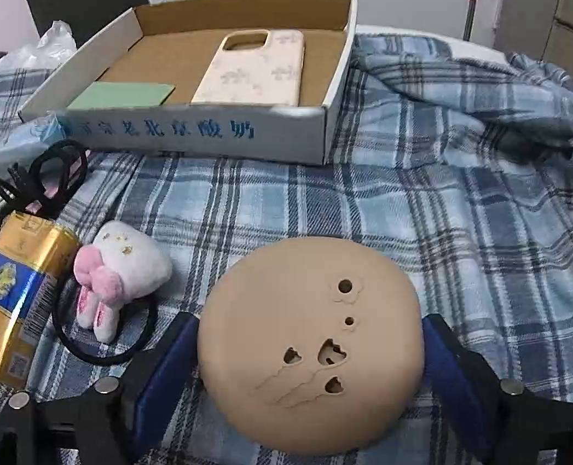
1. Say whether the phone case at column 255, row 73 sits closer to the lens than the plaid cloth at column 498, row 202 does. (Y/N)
N
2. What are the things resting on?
They are resting on a rumpled blue and white plaid cloth.
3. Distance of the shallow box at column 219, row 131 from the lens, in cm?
about 16.9 cm
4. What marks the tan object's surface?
It has several small dark holes or spots and some faint scratch-like lines.
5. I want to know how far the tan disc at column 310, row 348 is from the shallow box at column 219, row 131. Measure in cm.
about 12.0 cm
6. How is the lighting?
Bright and fairly even
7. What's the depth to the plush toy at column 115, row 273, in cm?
about 11.8 cm
